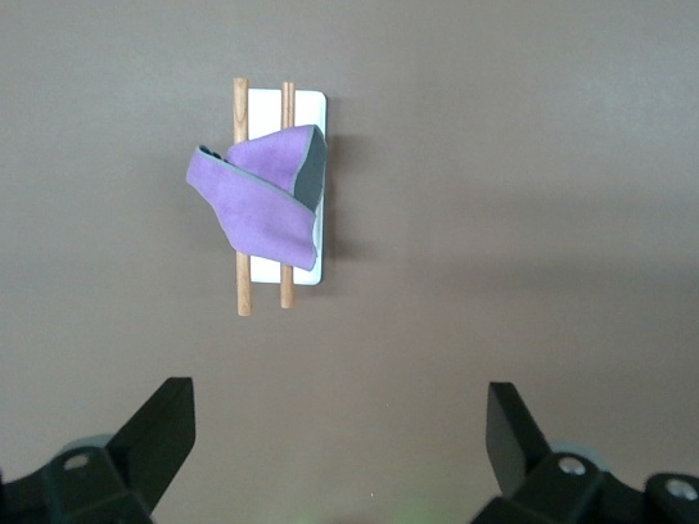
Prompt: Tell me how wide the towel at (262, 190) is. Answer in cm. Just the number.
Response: 13.3

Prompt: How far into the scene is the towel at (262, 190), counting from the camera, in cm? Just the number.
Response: 49.2

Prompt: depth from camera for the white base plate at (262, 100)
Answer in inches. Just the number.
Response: 23.8

